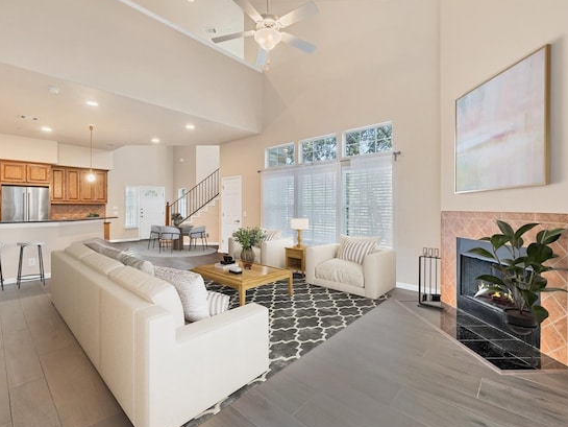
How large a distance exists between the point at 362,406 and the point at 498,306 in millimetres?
2160

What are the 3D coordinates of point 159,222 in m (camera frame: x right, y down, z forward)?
(-5.00, 0.38, 10.80)

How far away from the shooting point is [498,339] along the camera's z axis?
2925mm

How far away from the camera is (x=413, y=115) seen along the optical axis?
461cm

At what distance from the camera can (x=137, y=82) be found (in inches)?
167

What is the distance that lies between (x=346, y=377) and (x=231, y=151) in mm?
6377

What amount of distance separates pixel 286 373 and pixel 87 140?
24.5 ft

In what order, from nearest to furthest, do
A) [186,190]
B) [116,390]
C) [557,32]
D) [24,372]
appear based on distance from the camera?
[116,390] → [24,372] → [557,32] → [186,190]

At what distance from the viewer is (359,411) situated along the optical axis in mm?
1811

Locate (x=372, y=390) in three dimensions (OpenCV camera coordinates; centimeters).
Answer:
(62, 126, 203)

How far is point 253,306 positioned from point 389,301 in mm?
2606

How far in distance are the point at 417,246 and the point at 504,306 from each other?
170cm

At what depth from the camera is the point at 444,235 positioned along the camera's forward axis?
4039mm

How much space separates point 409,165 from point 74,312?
4849 mm

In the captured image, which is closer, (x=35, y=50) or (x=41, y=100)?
(x=35, y=50)

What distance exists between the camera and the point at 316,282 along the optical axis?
4.53m

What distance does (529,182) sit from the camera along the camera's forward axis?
2774mm

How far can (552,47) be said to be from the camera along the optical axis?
8.64 ft

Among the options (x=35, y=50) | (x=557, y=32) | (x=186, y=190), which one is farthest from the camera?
(x=186, y=190)

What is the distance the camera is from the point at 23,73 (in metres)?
3.28

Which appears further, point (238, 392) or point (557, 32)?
point (557, 32)

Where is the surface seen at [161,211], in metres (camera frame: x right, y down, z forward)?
(-5.00, -0.08, 10.90)

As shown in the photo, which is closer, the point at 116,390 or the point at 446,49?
the point at 116,390
